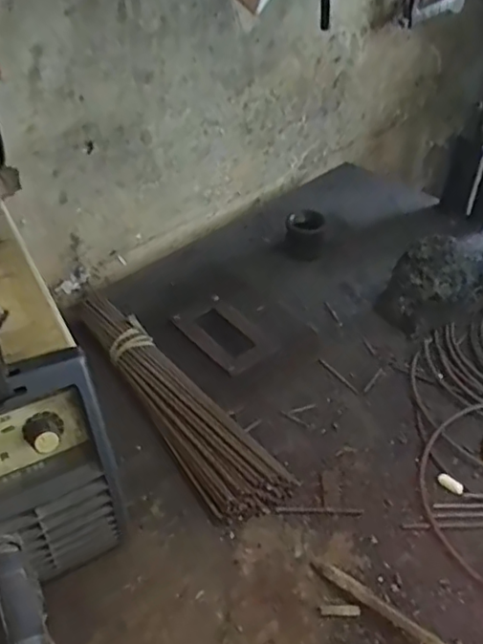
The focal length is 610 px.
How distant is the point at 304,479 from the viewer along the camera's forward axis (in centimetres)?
63.0

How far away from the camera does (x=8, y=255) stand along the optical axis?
53.3cm

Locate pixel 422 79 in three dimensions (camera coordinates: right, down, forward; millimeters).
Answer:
(380, -510, 1269)

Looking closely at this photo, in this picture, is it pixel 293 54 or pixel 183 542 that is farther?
pixel 293 54

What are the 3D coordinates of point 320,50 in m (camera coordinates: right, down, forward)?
(0.135, -0.461, 1.022)

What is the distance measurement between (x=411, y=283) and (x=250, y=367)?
228mm

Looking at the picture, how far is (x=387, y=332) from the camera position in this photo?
2.637 feet

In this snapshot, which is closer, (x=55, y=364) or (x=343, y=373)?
(x=55, y=364)

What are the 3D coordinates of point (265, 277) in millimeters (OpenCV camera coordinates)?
(35, -64, 875)

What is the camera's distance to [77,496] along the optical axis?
1.547 feet

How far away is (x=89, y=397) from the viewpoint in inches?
17.99

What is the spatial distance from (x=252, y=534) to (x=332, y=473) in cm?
10.7

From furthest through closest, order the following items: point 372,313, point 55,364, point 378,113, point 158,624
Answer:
point 378,113 > point 372,313 > point 158,624 > point 55,364

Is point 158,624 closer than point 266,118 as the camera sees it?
Yes

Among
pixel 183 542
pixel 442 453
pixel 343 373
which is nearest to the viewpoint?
pixel 183 542

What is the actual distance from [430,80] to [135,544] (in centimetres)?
114.2

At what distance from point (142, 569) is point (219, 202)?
25.01 inches

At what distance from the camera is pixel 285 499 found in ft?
1.99

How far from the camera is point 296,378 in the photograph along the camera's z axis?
73.1cm

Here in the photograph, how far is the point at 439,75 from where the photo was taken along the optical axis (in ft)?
4.29

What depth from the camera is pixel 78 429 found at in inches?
18.69

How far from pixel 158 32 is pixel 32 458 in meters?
0.56

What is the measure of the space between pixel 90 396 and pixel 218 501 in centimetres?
19.9
